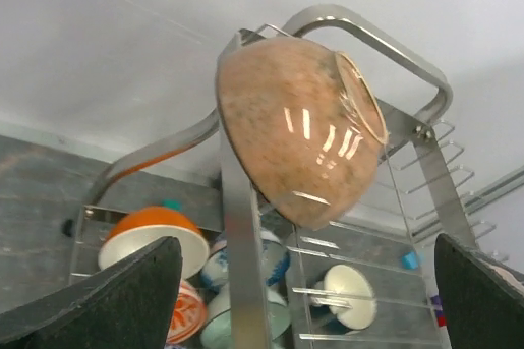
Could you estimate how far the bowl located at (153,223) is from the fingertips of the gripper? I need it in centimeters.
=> I estimate 35 cm.
